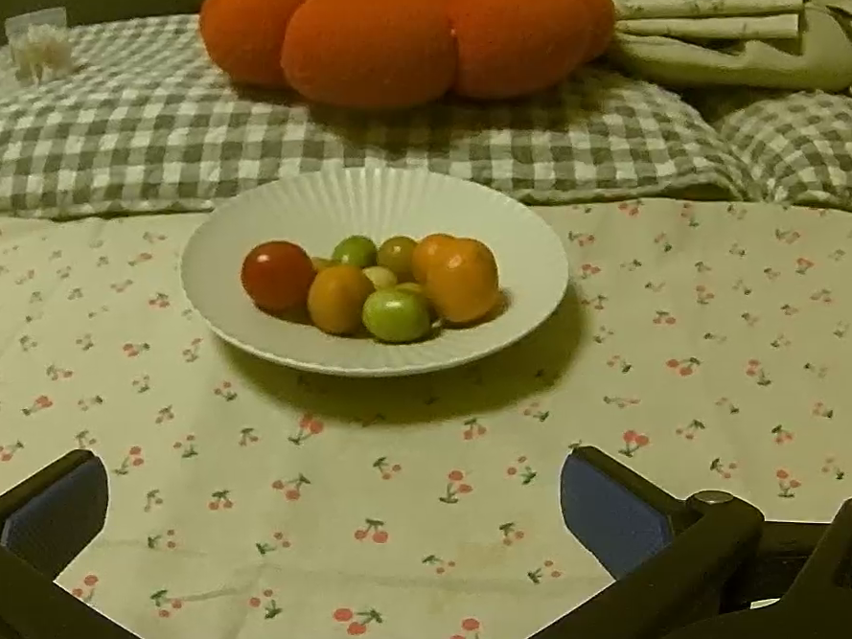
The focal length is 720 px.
Prompt: Toward the tomato at (x=278, y=272): must the orange fruit at (x=459, y=276) shift left or right in the frame?
Response: Left

Prompt: To put the orange fruit at (x=459, y=276) where the white plate at (x=321, y=207) is, should it go right or left in the photo?
Response: Left

Prompt: Quick check: is the orange fruit at (x=459, y=276) too wide for fingers that open to 0.02 m?
Response: Yep

Prompt: Does the width of the tomato at (x=278, y=272) exceed 0.07 m?
Response: Nope

